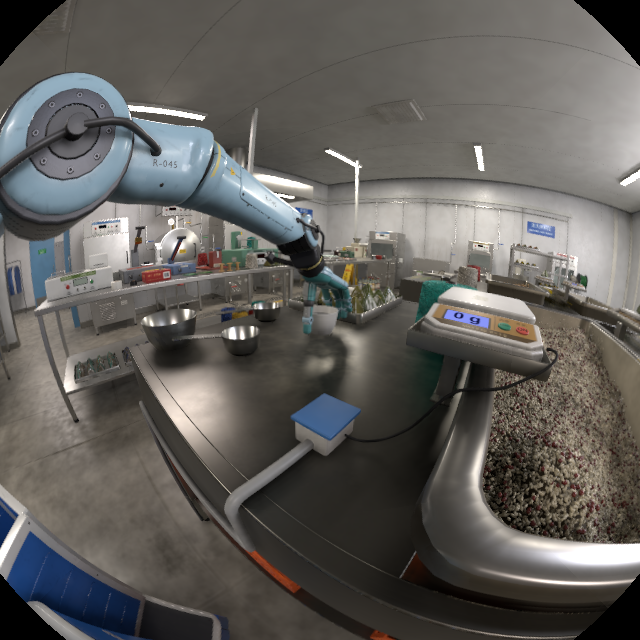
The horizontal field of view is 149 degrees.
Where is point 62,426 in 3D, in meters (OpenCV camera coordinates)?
(-1.802, 0.745, 0.914)

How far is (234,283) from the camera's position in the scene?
4.279 metres

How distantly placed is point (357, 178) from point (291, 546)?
517.8 cm

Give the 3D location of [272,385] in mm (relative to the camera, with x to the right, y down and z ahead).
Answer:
(-82, 112, 407)

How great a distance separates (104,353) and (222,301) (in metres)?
2.900

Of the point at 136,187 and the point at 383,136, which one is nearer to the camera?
the point at 136,187

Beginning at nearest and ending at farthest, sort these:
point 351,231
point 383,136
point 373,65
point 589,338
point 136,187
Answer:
point 136,187
point 589,338
point 373,65
point 383,136
point 351,231

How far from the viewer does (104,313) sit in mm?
2504

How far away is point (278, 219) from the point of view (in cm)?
34.5

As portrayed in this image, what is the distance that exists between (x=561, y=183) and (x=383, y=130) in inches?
148.61

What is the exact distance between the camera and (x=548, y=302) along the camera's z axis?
130.7 centimetres

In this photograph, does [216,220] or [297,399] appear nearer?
[297,399]

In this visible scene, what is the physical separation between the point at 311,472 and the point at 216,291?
182.78 inches

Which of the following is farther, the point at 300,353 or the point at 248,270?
the point at 248,270

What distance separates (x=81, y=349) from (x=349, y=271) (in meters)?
5.595

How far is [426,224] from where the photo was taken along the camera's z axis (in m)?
5.239

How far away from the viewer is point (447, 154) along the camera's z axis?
129.28 inches

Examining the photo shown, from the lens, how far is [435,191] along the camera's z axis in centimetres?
486.2

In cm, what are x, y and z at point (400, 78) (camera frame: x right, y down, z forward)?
(81.4, -244.1, 152.9)

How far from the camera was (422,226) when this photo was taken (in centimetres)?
531.6

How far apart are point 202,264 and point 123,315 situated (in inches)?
70.98

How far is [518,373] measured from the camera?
193 mm

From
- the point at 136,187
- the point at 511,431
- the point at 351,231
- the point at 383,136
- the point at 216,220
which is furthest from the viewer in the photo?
the point at 351,231
